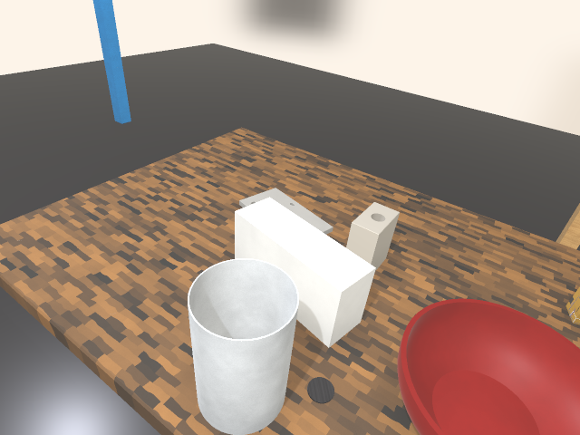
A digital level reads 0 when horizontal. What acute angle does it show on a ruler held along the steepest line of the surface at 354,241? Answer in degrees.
90
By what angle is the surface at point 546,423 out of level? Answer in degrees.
30
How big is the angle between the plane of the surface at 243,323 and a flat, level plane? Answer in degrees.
90
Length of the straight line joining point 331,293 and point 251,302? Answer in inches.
3
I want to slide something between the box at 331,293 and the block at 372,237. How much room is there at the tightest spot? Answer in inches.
2
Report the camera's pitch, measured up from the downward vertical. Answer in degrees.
55
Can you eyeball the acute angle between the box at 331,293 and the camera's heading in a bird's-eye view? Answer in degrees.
46
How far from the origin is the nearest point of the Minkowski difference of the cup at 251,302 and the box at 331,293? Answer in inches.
2
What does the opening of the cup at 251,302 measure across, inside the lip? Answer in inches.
3
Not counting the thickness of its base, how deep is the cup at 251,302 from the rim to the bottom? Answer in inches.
5
